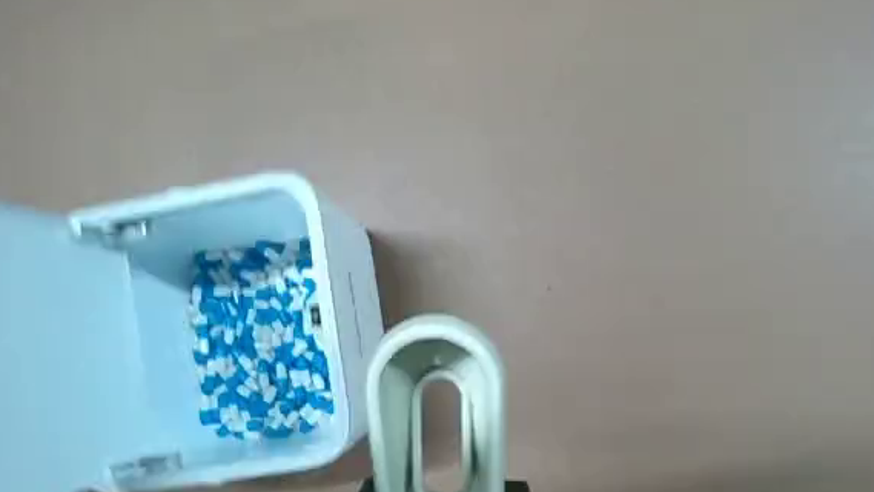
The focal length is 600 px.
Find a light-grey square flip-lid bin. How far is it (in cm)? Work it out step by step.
Location: (94, 386)
Endpoints: (159, 194), (191, 484)
Size in pixels = sqrt((191 - 159)**2 + (484 - 194)**2) = 292 px
Actual size ~ 14.9 cm
Depth = focal length * actual size / size in pixels = 600 * 14.9 / 292 = 30.6 cm
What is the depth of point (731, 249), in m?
0.398
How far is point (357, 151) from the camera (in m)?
0.421
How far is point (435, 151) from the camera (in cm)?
41.7
